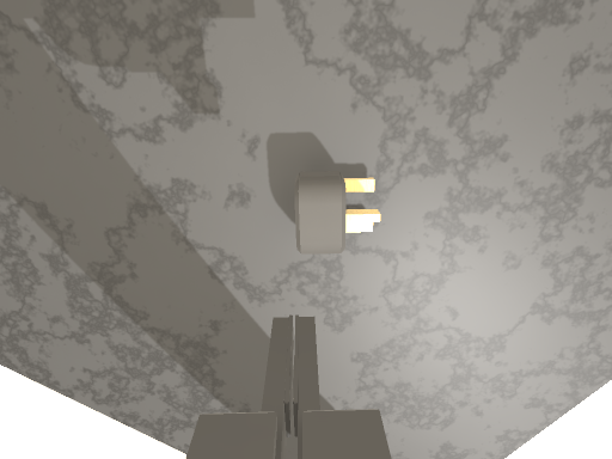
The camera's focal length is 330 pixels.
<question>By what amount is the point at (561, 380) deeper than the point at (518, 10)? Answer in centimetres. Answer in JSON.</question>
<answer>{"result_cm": 7.2}</answer>
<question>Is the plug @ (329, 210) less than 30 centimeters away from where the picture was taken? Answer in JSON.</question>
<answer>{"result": true}</answer>
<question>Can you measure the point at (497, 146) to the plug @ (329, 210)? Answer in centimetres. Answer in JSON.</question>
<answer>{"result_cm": 9.6}</answer>
